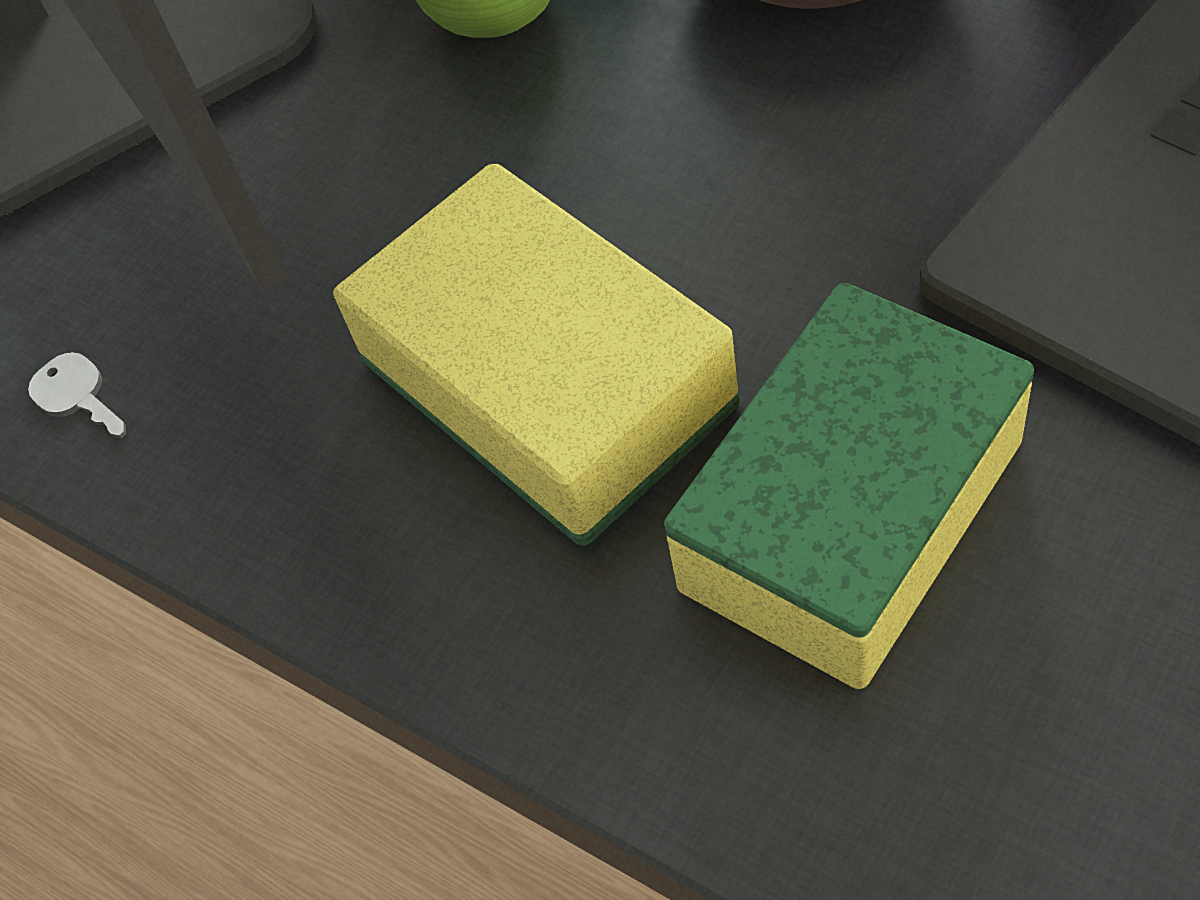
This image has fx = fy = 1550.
Which has the lower depth value, the key seen at (73, 391) or pixel (145, 44)? Reply in plain English.
Going with pixel (145, 44).
How far is the sponge seen at (542, 350) from me, looking through this camera, in cm? No need to be exact. Reply in plain English.
47 centimeters or so.
Distance, pixel (757, 276) to the sponge seen at (542, 350), in cm? No need to be exact. Reply in plain English.
My estimate is 9 centimeters.
distance camera pixel (135, 295)
[cm] No need to be exact. Reply in plain English.
Close to 56 centimeters.
